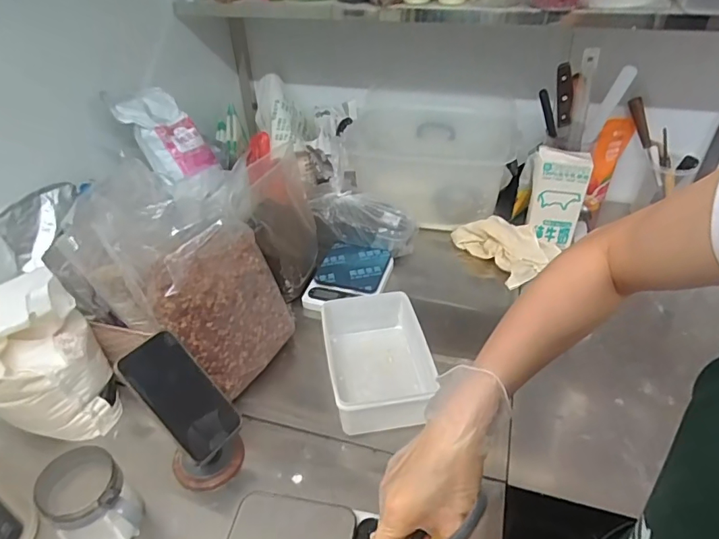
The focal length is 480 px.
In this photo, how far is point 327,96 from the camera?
1.175 meters

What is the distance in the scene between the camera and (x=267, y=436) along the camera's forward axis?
71.8cm

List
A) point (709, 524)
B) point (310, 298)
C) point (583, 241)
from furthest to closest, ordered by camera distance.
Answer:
point (310, 298) → point (583, 241) → point (709, 524)

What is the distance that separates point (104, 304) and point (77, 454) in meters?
0.233

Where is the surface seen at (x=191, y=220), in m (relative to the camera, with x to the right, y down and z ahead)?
(-0.224, -0.065, 0.643)

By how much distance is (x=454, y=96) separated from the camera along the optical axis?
1.059 m

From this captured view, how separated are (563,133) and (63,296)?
90.3 centimetres

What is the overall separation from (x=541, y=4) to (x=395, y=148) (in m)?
0.428

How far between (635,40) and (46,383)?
3.702 ft

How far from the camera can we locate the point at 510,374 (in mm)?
399

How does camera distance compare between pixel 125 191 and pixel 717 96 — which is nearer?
pixel 125 191

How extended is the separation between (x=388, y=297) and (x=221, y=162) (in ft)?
1.444

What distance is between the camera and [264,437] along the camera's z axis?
71.8cm

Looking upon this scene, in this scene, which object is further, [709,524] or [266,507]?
[266,507]

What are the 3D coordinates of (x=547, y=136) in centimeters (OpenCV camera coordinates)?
(38.6, -27.4, 99.3)

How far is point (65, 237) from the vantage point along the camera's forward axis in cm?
62.2

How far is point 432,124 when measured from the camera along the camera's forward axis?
114.1 centimetres

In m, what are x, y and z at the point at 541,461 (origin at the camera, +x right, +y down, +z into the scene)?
(0.256, 0.271, 0.679)

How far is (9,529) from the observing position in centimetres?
54.5

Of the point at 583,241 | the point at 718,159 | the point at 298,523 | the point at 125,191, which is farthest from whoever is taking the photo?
the point at 718,159

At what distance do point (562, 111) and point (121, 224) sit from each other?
2.526ft

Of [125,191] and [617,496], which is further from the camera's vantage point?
[125,191]

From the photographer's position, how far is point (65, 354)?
25.82 inches
